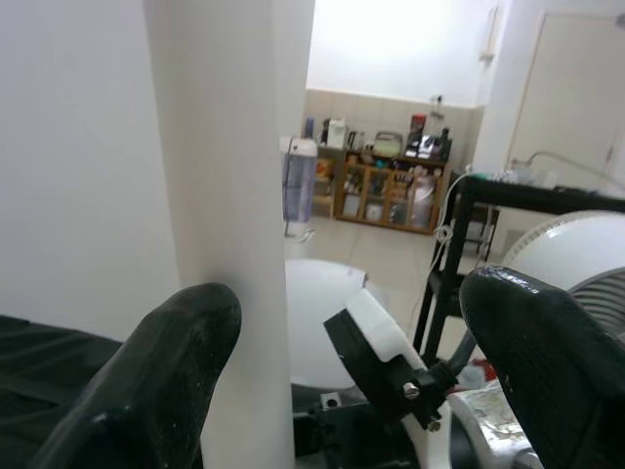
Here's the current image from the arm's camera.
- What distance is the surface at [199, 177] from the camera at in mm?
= 97
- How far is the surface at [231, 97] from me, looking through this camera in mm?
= 93
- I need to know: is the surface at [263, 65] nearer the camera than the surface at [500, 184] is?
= yes
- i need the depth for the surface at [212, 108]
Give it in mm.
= 92
